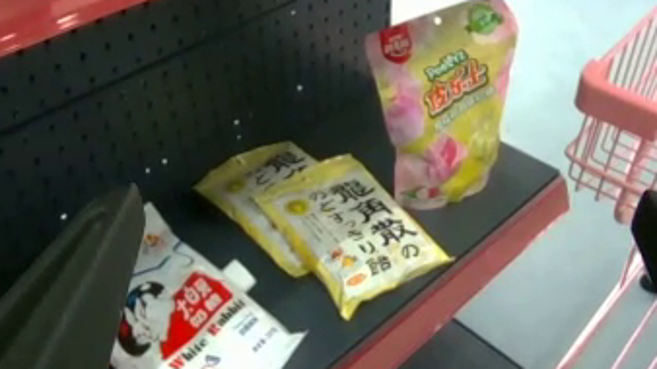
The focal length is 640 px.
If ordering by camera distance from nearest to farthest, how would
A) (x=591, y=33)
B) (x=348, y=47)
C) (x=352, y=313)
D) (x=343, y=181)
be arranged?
(x=352, y=313) < (x=343, y=181) < (x=348, y=47) < (x=591, y=33)

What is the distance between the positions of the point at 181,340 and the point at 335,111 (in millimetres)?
396

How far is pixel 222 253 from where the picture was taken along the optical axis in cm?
64.7

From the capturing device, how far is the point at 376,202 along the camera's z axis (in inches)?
26.13

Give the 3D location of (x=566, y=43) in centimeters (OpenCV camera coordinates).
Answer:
(72.6, -42.4, 195.1)

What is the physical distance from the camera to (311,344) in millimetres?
562

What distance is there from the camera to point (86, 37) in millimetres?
589

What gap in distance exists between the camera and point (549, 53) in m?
1.92

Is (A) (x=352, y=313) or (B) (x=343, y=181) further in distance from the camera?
(B) (x=343, y=181)

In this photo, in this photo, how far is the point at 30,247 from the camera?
2.041ft

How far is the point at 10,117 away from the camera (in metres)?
0.57

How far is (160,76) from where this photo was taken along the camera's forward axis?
653 millimetres

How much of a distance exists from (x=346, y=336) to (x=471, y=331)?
0.48 m

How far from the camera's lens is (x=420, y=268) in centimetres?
60.8

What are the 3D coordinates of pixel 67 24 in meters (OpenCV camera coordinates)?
(-0.095, -0.058, 0.239)

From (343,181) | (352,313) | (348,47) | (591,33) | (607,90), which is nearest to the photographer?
(607,90)

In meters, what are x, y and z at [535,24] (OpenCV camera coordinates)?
(0.660, -0.504, 2.048)

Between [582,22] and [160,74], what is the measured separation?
5.764 feet

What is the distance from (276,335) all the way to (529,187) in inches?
12.99

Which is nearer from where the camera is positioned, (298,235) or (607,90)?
(607,90)

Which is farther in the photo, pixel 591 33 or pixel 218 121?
pixel 591 33

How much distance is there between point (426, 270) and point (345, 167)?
0.16 meters

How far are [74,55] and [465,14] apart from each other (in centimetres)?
36.9
